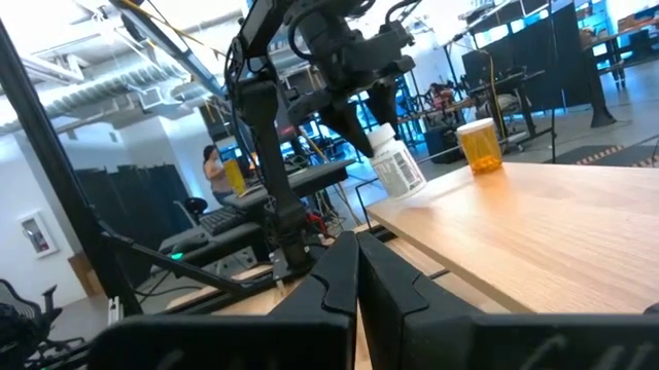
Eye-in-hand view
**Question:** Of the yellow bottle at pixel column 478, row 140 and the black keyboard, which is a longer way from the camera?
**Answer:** the black keyboard

